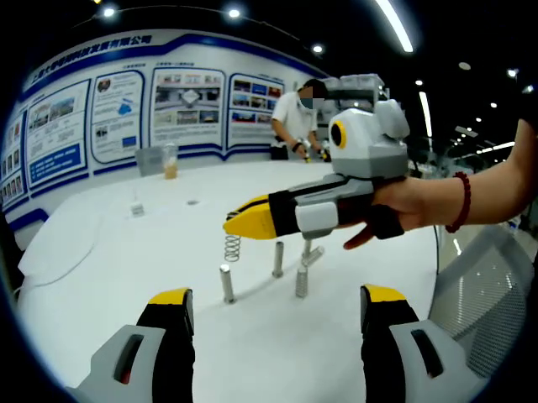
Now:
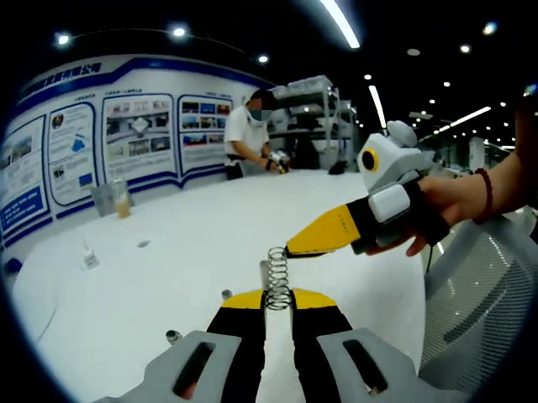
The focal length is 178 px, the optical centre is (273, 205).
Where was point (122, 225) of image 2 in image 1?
[170, 184]
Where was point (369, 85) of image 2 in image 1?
[420, 91]
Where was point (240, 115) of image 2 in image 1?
[290, 100]
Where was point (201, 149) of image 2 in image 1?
[249, 127]
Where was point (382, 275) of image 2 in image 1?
[400, 264]
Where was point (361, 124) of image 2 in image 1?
hidden
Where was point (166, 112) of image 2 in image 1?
[217, 87]
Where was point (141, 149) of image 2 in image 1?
[189, 119]
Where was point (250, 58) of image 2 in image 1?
[304, 46]
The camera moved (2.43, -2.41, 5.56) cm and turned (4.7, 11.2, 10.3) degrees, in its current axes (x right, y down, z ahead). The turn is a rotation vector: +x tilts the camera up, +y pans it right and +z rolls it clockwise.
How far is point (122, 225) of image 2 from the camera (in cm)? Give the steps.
In image 1: (170, 184)
Lens distortion: too large to triangulate
Depth by eye ≈ 51.4 cm
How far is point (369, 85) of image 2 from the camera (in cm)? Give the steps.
In image 1: (420, 91)
Lens distortion: too large to triangulate
Depth by eye ≈ 335.1 cm
